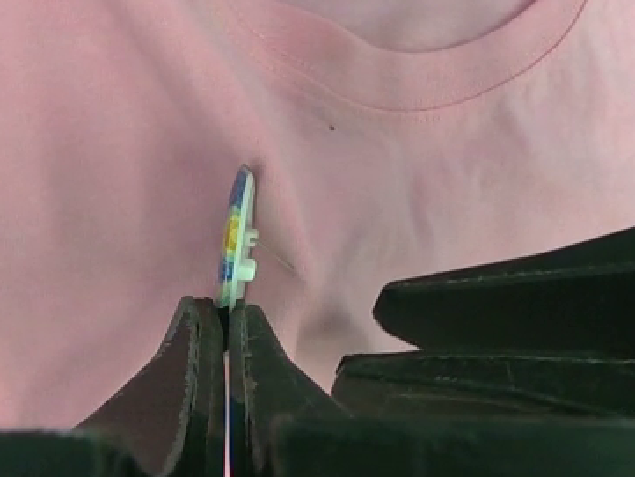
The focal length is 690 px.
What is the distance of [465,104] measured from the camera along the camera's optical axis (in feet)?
0.761

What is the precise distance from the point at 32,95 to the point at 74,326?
0.061m

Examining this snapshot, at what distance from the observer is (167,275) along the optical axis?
0.619ft

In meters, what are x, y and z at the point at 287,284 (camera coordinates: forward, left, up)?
(0.202, 0.009, -0.013)

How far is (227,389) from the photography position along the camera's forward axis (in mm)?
95

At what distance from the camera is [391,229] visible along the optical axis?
222mm

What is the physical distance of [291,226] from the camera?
19.8 cm

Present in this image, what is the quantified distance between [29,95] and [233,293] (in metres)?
0.077

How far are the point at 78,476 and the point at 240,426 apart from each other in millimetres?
53

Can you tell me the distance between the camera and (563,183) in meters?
0.257

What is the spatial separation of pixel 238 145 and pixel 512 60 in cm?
10.4

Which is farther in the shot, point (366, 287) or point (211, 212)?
point (366, 287)

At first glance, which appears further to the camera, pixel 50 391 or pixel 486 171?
pixel 486 171

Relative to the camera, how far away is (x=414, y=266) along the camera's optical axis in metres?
0.228

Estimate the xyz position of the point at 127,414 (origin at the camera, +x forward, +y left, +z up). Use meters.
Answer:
(0.083, 0.023, -0.022)

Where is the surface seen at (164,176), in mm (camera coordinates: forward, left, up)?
(185, 42, 17)

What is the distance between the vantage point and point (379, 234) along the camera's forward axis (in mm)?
220

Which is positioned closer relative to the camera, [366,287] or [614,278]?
[614,278]

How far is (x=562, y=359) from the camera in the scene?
0.126m

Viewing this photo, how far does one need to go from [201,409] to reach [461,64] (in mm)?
173

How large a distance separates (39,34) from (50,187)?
38 mm

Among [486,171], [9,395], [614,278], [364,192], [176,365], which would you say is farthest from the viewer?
[486,171]

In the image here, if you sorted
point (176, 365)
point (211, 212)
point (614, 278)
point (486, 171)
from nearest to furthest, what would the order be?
point (176, 365)
point (614, 278)
point (211, 212)
point (486, 171)
